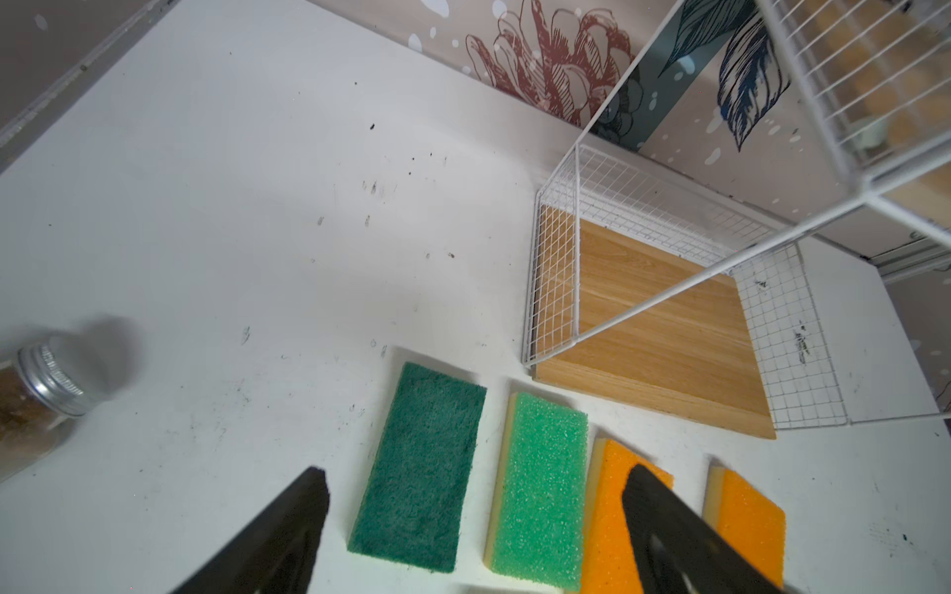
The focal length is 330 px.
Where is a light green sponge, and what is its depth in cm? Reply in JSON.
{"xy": [533, 545], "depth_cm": 23.8}
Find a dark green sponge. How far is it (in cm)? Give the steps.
Location: (411, 508)
Opposite edges: (376, 455), (467, 483)
Size in pixels = √((467 - 376)² + (483 - 455)²) = 95 px
True size ≈ 6.7 cm
Distance = focal length × true size / size in pixels = 330 × 6.7 / 95 = 23.3 cm
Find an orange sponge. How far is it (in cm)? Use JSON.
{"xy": [609, 570], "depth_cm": 25.0}
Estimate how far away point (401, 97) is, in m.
0.392
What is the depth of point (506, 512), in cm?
24.1
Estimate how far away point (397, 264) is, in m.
0.308
